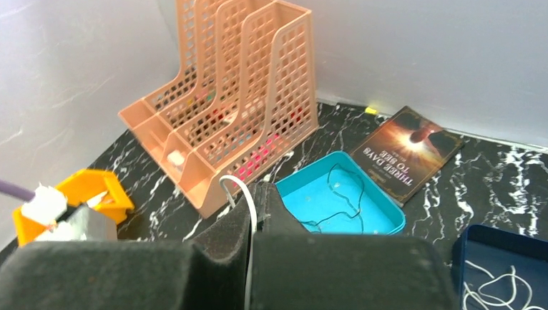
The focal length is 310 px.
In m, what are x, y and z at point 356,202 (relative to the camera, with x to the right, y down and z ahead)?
(0.153, 0.088, 0.572)

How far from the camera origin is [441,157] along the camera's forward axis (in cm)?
60.1

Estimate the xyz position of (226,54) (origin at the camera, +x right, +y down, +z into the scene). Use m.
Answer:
(-0.097, -0.205, 0.633)

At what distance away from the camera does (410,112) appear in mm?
674

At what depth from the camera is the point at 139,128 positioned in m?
0.676

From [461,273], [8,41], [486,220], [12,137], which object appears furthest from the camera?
[12,137]

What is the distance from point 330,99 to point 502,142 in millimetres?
372

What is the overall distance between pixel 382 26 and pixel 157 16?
1.946 feet

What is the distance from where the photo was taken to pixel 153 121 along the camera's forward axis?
0.685 metres

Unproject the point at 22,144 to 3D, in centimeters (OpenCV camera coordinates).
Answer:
(-52.4, -2.2, 64.5)

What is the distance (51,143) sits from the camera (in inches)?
27.32

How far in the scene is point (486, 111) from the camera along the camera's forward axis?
60.6 centimetres

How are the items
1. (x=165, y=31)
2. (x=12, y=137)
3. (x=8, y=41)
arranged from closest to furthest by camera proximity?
(x=8, y=41)
(x=12, y=137)
(x=165, y=31)

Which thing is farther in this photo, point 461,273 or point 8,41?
point 8,41

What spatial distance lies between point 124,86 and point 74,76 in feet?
0.423

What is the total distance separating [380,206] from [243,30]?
1.279ft

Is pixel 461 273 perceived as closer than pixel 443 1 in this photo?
Yes

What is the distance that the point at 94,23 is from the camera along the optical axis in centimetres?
69.7

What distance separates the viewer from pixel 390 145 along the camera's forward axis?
0.632 metres

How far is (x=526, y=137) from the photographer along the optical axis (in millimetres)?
599

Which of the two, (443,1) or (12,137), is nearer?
(443,1)

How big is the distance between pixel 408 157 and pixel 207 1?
51.1cm

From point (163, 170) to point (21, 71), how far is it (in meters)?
0.330
